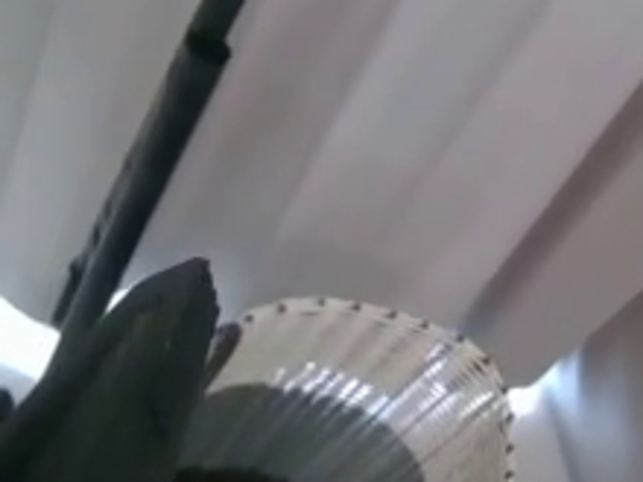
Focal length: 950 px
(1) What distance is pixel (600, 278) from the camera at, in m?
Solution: 1.263 m
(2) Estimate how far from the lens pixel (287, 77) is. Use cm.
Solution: 97.4 cm
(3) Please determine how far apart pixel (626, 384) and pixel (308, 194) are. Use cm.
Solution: 64.6 cm
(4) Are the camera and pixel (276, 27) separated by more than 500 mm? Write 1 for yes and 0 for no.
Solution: 1
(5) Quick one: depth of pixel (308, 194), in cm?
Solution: 106.3 cm
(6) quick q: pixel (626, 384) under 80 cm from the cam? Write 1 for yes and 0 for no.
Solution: 0
